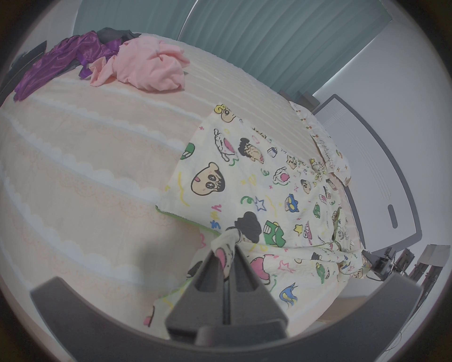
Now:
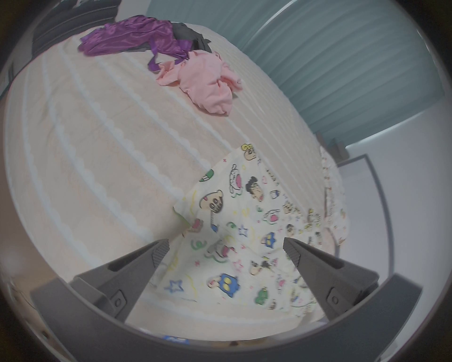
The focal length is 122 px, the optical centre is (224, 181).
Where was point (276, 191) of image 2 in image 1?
[273, 149]
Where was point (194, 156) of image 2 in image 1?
[157, 139]
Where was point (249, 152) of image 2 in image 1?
[226, 112]
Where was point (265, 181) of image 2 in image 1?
[257, 141]
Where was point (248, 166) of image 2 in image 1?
[232, 128]
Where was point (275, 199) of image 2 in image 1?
[276, 157]
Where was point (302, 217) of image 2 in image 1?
[308, 168]
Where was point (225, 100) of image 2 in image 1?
[173, 69]
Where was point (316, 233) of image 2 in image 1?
[327, 181]
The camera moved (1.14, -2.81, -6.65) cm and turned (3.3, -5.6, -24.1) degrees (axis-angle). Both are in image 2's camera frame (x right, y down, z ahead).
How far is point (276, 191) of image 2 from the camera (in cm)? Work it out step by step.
Match in image 1: (273, 149)
Lens distortion: small
With the camera's turn undone = (273, 149) rotated by (-3.3, 5.6, 24.1) degrees = (295, 181)
Shift in x = 295 - 276 = 19 px
Pixels from centre = 295 - 224 = 71 px
Depth = (focal length · move right - pixels from centre · move ahead) / shift = (122 · 1.14 - 71 · (-6.65)) / 19 = (139.08 - (-472.15)) / 19 = 611.23 / 19 = 32.2 cm
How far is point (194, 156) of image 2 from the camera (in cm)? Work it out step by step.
Match in image 1: (157, 139)
Lens distortion: too large to triangulate
Depth by eye ≈ 21.9 cm
